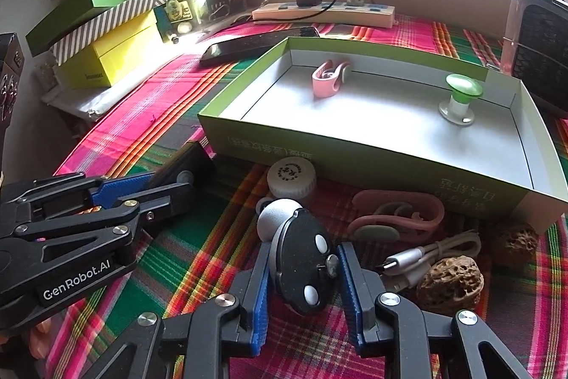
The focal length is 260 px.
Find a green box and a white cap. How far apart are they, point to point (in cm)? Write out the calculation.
Green box: at (348, 150), depth: about 13.0 cm
White cap: at (291, 178), depth: about 13.8 cm
Offset in the image plane: about 3.2 cm
Depth offset = 13.8 - 13.0 = 0.8 cm
Distance = sqrt(offset in the image plane^2 + depth offset^2) = sqrt(3.2^2 + 0.8^2) = 3.3 cm
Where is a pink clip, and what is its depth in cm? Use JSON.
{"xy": [327, 78], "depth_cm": 20.2}
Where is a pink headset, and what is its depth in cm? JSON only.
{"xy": [395, 216], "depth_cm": 11.8}
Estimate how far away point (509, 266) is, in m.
0.098
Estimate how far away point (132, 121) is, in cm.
24.2
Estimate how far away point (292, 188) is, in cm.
13.4
